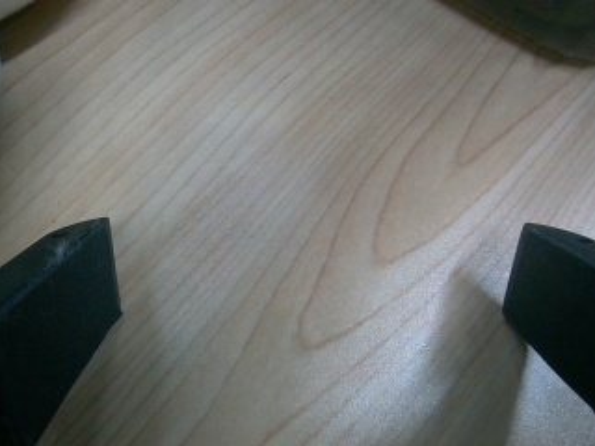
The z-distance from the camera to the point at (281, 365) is 3.6 in.
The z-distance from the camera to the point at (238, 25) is 5.3 in.
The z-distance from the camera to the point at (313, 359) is 3.6 in.
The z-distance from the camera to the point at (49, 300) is 2.5 in.
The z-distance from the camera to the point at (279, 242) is 4.0 in.
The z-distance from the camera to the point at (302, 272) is 3.9 in.
